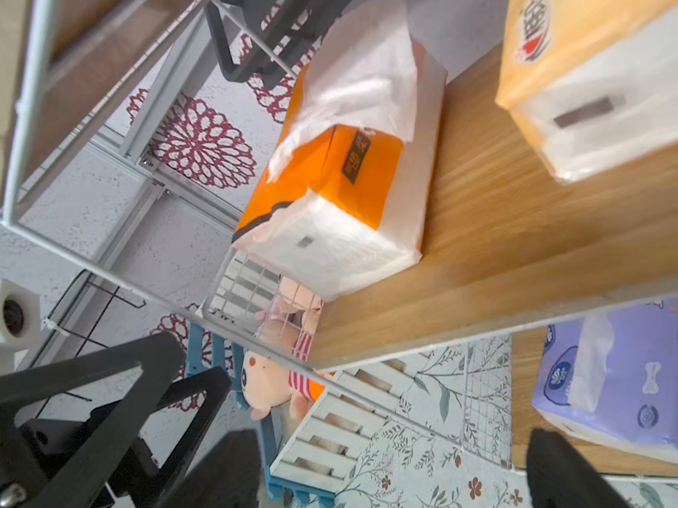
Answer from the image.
Would the purple pack survive a crop that discards the left half of the image? yes
Which image half, left or right, should the arm drop a lid in so it shares a side with the purple pack? right
